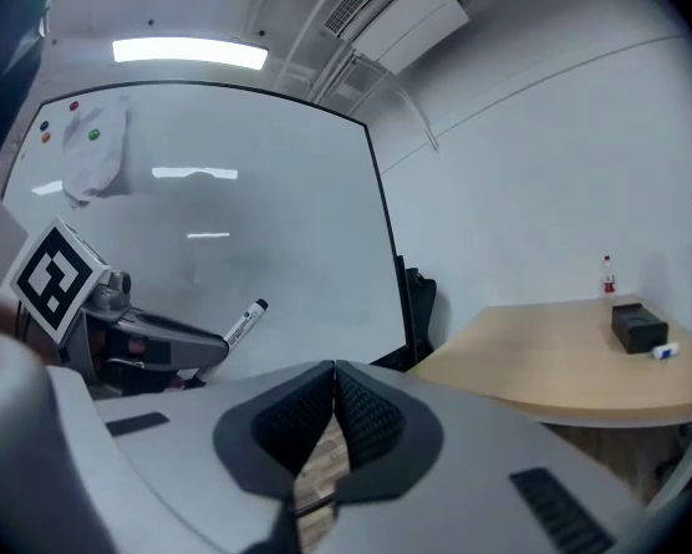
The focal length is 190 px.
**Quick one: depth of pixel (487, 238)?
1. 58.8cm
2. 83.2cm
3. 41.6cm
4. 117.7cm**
4.

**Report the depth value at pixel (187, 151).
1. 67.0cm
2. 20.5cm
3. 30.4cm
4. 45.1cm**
3.

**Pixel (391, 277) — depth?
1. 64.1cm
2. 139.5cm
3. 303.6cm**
1.

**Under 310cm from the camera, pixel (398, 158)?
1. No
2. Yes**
2.

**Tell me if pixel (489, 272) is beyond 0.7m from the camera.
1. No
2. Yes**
2.

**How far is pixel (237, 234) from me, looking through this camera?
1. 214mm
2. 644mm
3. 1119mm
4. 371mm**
4.

